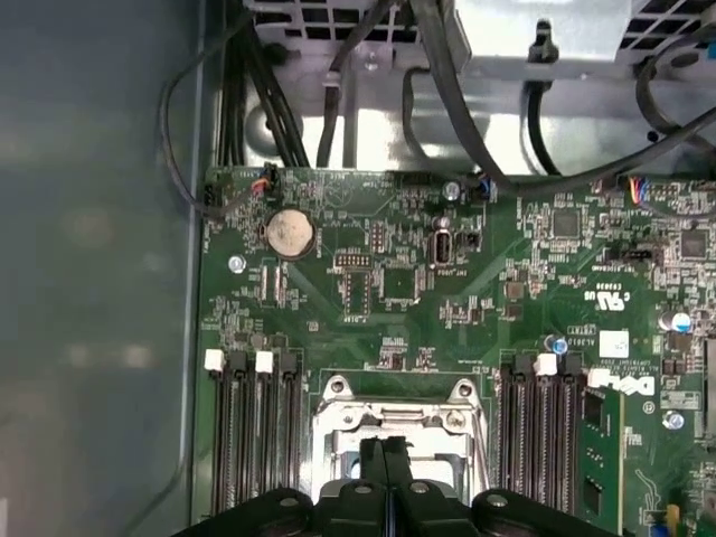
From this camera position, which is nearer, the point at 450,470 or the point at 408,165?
the point at 450,470

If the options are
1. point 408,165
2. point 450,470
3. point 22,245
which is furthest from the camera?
point 408,165

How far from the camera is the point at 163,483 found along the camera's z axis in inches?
6.75

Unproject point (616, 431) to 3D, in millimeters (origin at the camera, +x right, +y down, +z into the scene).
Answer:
(97, 59, 164)

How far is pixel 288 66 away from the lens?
22.0 centimetres

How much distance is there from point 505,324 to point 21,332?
0.564 ft

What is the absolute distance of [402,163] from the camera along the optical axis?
0.214 metres

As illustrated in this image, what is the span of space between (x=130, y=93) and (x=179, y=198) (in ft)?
0.158

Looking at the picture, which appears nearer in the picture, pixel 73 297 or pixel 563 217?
pixel 73 297

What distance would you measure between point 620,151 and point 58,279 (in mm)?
235

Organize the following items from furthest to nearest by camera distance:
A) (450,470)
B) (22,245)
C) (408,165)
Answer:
(408,165)
(450,470)
(22,245)

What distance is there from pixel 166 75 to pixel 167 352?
0.105 meters

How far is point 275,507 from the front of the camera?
9.9 cm

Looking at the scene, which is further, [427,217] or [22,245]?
[427,217]

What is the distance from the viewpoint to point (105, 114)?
0.415 ft

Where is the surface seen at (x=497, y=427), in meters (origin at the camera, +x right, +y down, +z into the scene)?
(0.062, 0.068, 0.193)

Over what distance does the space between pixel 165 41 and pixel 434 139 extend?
0.122m

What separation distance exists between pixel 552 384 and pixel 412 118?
13.8cm

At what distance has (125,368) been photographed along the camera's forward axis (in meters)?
0.141

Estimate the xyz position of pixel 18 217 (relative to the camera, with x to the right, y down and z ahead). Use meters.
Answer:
(-0.073, -0.012, 0.095)

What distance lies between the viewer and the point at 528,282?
197mm

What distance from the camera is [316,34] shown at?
0.667ft

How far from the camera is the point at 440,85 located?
0.135m
